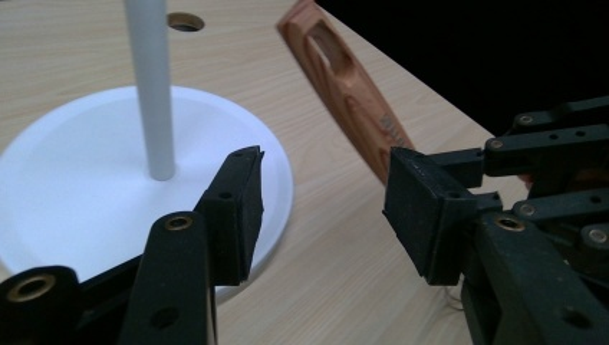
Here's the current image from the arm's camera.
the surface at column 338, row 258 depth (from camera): 247 mm.
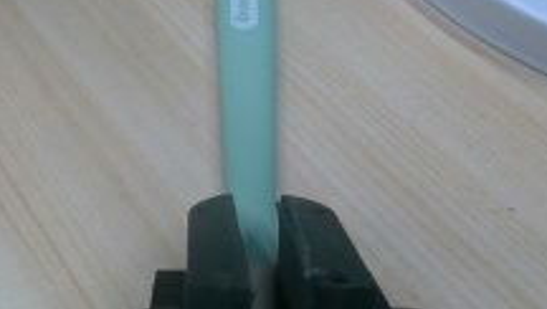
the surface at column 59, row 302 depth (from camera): 107 mm.
